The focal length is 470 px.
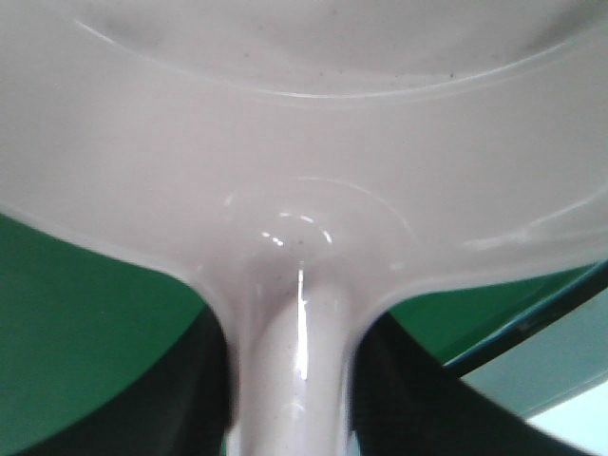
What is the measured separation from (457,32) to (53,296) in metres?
0.219

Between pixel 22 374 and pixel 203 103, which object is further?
pixel 22 374

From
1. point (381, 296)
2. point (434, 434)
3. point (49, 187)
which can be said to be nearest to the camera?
point (434, 434)

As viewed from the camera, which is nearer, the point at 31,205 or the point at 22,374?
the point at 31,205

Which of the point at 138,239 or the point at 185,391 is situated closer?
the point at 185,391

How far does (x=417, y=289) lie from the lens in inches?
4.98

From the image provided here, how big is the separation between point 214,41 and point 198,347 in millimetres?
85

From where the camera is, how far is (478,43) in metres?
0.117

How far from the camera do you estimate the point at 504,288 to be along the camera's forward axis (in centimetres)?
19.9

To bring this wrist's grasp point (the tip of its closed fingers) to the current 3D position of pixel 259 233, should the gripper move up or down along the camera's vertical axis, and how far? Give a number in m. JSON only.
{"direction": "up", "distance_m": 0.023}

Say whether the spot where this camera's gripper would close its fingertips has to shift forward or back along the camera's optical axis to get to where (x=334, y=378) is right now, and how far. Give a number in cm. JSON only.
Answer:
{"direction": "back", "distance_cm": 4.2}

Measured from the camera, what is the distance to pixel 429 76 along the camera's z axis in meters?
0.126

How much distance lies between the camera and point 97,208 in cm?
13.2

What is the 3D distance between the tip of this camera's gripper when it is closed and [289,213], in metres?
0.028

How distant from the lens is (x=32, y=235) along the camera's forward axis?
0.652 ft

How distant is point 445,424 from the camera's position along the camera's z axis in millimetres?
75

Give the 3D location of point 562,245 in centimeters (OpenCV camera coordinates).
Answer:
(8.2, 1.2, 14.2)

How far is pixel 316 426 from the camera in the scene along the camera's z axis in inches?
3.10

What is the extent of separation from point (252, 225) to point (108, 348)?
0.186 m

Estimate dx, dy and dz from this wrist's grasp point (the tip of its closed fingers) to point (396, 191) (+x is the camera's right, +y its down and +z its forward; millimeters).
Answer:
(27, -34, 1)

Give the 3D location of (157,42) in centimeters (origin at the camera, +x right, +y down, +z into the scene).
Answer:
(-3.7, -4.6, 13.3)

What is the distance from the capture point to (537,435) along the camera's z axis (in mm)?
61

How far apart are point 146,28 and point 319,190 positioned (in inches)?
2.54

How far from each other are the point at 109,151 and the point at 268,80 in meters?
0.050

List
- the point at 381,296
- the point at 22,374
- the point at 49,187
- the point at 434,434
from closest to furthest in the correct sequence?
the point at 434,434 → the point at 381,296 → the point at 49,187 → the point at 22,374

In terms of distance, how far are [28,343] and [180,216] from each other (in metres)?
0.203

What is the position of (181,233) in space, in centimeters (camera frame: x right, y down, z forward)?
(-2.9, 0.7, 12.6)
